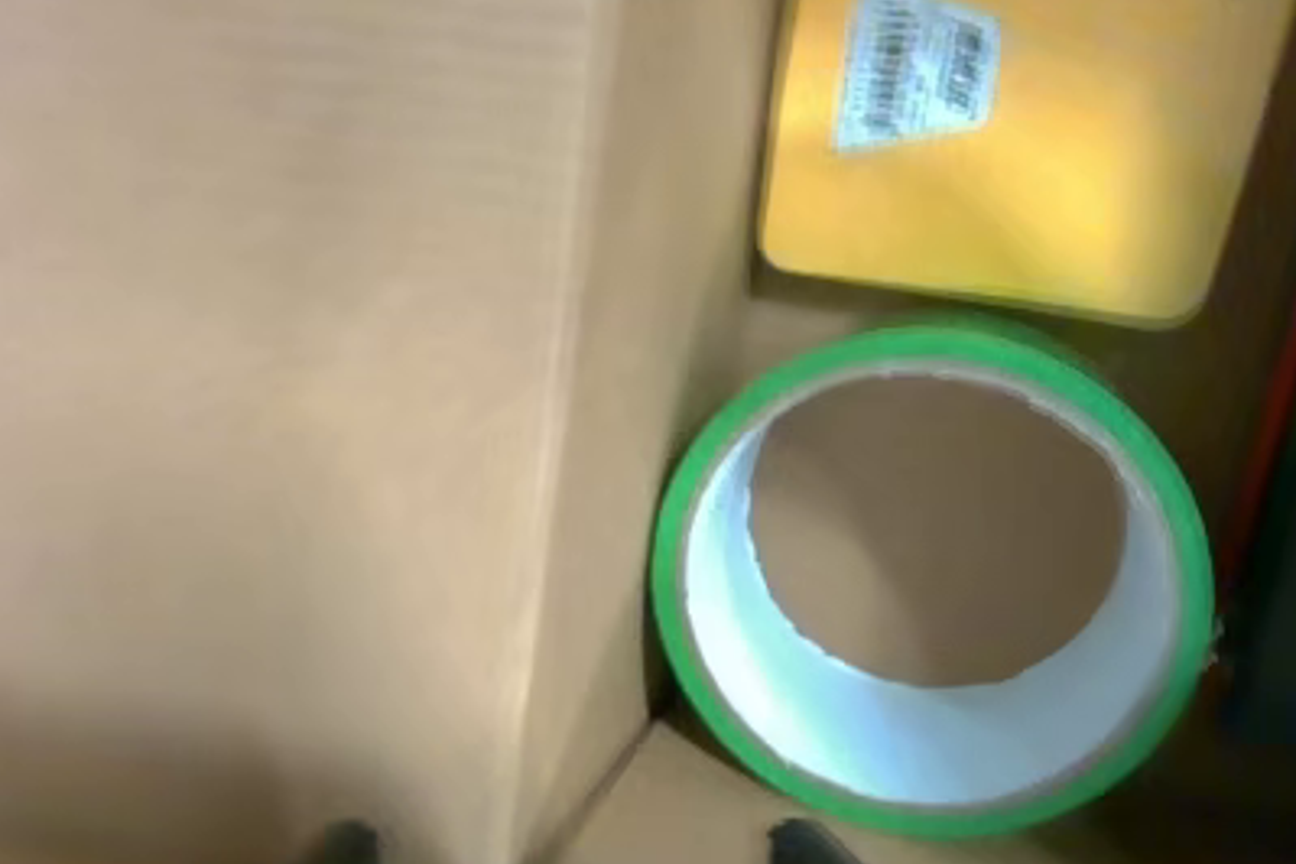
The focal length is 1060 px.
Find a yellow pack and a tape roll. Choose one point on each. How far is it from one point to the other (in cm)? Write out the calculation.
Yellow pack: at (1028, 53), depth ≈ 18.6 cm
Tape roll: at (943, 761), depth ≈ 19.9 cm
Offset across the image ≈ 12.9 cm
Depth offset = 19.9 − 18.6 = 1.3 cm
Straight-line distance = √(offset across the image² + depth offset²) = √(12.9² + 1.3²) = 13.0 cm
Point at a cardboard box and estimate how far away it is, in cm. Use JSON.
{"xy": [154, 241], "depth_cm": 14.9}
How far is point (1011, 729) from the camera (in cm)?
19.9
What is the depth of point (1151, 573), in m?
0.175
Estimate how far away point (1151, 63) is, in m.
0.182
